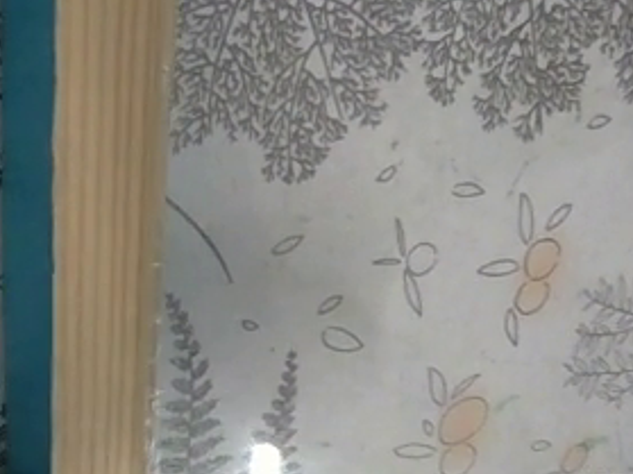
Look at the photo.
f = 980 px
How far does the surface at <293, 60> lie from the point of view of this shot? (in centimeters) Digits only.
15.2
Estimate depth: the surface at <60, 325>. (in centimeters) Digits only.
13.1
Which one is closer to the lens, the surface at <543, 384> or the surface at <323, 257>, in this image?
surface at <323, 257>
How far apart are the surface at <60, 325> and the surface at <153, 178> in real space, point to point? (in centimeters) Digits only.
2.4
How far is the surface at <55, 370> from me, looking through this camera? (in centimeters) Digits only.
13.2
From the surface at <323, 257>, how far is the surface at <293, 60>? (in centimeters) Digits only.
3.4
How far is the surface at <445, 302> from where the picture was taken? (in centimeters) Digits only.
18.6
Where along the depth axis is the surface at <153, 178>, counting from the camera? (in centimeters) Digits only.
13.5
